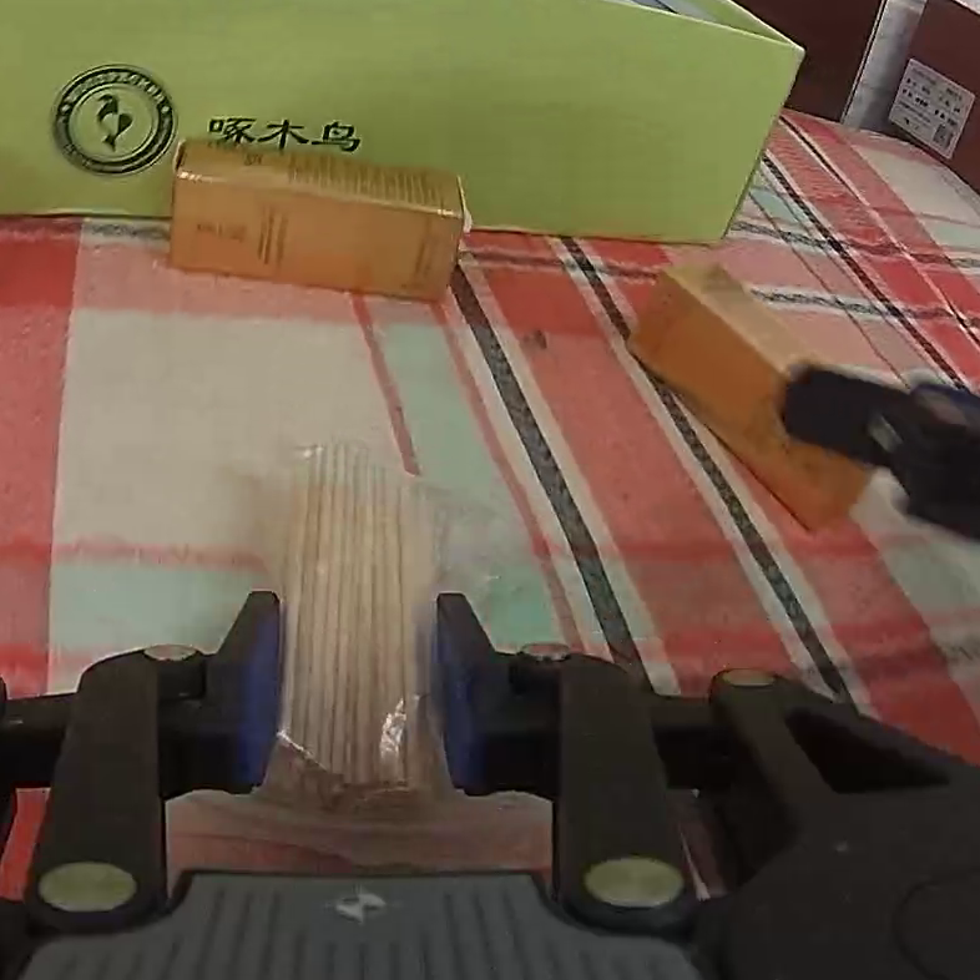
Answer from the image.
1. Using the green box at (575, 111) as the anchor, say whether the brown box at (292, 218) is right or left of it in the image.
Left.
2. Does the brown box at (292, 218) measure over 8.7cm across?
No.
